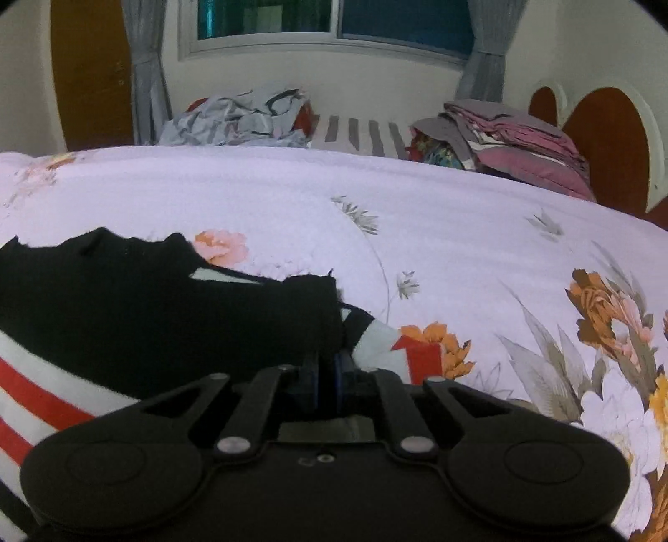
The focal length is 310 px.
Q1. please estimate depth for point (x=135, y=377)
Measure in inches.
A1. 5.7in

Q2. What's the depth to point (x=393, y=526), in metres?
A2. 0.036m

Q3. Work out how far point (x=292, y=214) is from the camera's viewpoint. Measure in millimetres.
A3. 270mm

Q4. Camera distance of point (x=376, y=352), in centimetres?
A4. 16.0cm

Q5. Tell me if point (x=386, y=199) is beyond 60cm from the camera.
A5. no

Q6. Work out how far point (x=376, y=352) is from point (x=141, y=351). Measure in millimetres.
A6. 135mm

